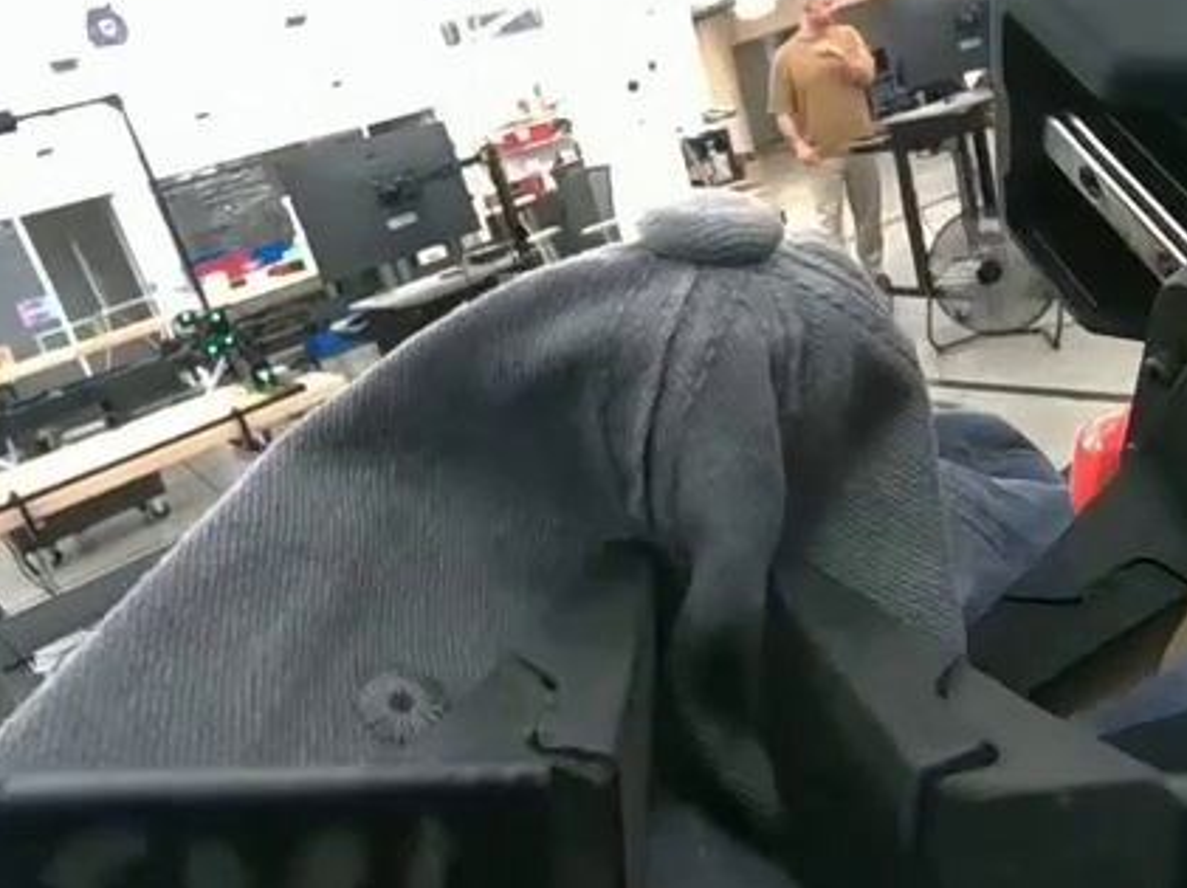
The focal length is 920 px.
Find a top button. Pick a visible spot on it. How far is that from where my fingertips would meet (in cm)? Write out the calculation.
Where the fingertips would meet: pixel (715, 584), depth: about 11.0 cm
Top button: pixel (720, 229), depth: about 10.2 cm
Forward = object depth - fingertip depth = 10.2 - 11.0 = -0.8 cm
Right of the fingertips: about 0.0 cm
Down from the fingertips: about -4.1 cm
Total distance = sqrt(forward^2 + right^2 + down^2) = sqrt((-0.8)^2 + 0.0^2 + (-4.1)^2) = 4.2 cm
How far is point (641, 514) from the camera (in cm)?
9.8
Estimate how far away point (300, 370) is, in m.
3.10
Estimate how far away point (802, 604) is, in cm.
8.8
